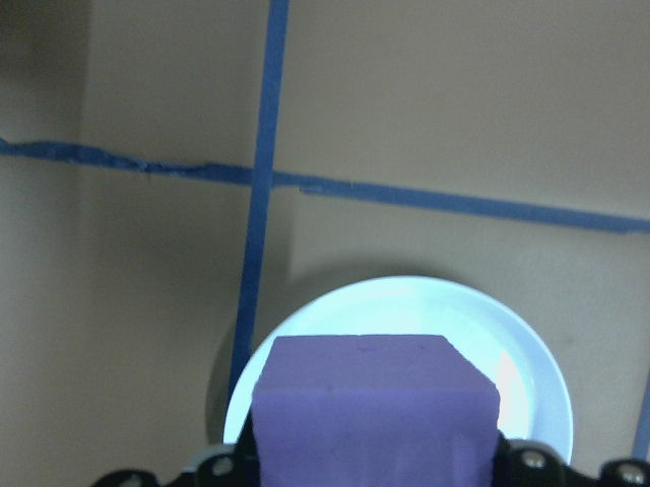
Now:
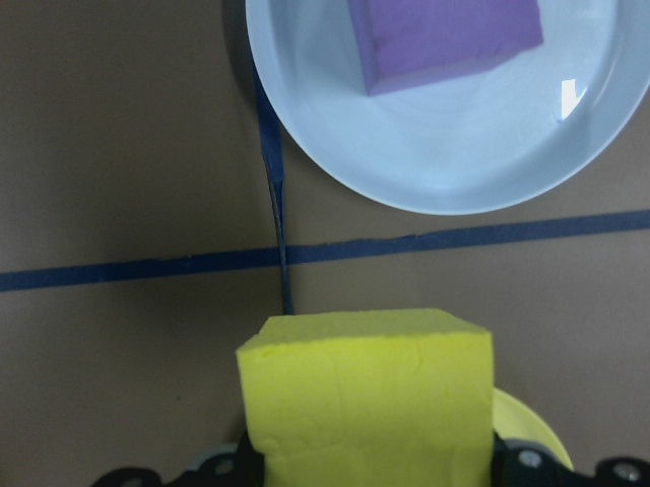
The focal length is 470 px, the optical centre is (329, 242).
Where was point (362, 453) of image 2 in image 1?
out of view
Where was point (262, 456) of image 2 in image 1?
on the gripper
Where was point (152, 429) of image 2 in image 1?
out of view
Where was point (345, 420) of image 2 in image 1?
out of view
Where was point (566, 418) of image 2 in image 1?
out of view
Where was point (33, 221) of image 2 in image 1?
out of view
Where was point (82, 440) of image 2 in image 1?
out of view
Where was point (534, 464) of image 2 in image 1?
on the gripper
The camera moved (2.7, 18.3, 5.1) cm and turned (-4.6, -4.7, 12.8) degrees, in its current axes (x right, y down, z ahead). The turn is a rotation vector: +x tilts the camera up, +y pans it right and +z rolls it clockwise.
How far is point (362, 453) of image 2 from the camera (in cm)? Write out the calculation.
Match in image 1: out of view, so can't triangulate
Estimated depth ≈ 12.0 cm
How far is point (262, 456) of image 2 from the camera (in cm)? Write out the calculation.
Match in image 1: it moves with the camera, so can't triangulate
Estimated depth ≈ 11.7 cm
